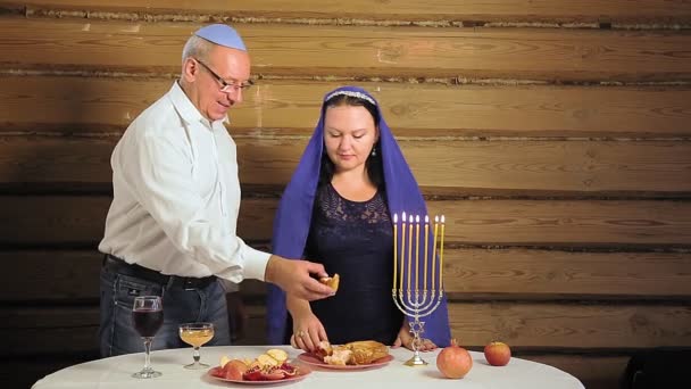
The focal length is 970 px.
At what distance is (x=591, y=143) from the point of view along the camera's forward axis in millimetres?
5316

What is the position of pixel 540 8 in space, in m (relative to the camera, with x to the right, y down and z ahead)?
(1.06, -1.01, 5.26)

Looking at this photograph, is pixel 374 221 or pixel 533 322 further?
pixel 533 322

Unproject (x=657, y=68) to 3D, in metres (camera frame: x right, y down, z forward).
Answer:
(1.71, -0.69, 5.29)

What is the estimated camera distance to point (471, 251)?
530cm

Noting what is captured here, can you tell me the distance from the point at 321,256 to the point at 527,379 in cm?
123

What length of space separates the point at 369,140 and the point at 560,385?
4.66 feet

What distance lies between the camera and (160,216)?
11.9 feet

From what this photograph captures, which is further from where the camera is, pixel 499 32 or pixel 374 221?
pixel 499 32

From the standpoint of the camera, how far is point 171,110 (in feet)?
12.7

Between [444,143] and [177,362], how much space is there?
91.6 inches

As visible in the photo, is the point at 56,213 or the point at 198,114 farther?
the point at 56,213

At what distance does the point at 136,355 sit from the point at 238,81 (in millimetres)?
1154

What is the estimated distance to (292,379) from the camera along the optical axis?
3.11 m

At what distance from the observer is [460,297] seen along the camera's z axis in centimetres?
531

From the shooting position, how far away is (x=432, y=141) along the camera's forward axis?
207 inches

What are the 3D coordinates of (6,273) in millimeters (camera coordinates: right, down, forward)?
(-1796, 418, 5117)

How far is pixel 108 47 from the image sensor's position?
5.05 m

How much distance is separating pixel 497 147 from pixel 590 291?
961 mm

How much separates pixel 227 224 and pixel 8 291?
1682mm

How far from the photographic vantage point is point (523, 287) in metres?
5.32
